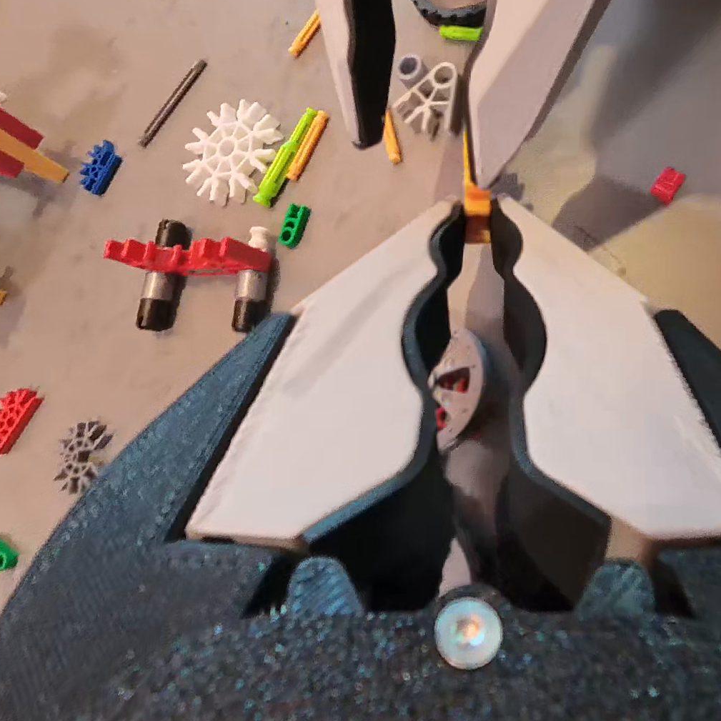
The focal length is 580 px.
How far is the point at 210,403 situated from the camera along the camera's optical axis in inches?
3.43

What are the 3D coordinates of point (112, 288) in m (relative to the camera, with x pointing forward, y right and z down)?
(0.231, -0.086, -0.029)

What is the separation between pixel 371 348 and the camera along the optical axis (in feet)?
0.298

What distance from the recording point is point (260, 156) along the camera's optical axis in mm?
200

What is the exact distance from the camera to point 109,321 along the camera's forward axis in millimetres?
229

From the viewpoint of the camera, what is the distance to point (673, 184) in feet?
0.442

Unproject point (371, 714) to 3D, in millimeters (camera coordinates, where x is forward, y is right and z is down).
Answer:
(52, 2, 28)

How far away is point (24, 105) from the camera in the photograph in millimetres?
273

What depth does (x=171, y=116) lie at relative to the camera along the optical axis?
23.0 centimetres

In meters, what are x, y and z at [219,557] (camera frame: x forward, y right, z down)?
(0.070, -0.014, 0.020)

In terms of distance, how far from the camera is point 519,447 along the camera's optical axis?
2.90 inches

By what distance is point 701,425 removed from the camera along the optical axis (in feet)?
0.231
